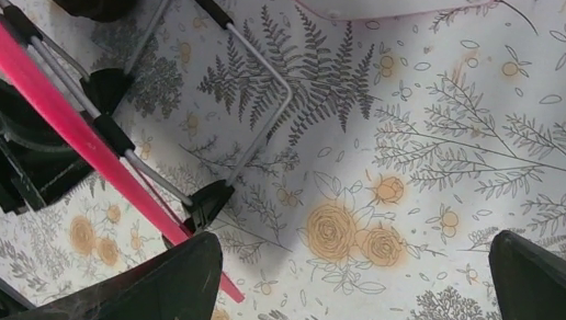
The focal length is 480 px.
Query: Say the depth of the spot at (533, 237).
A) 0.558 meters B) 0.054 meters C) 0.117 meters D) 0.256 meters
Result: D
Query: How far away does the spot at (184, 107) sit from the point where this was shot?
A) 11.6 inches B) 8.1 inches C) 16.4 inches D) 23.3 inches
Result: C
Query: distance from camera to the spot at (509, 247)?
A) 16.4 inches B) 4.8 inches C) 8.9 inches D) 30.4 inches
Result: B
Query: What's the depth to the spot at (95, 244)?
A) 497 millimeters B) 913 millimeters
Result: A
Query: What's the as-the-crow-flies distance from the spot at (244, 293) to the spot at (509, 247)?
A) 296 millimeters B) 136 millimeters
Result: A
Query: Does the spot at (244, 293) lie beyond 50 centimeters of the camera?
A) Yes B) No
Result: B
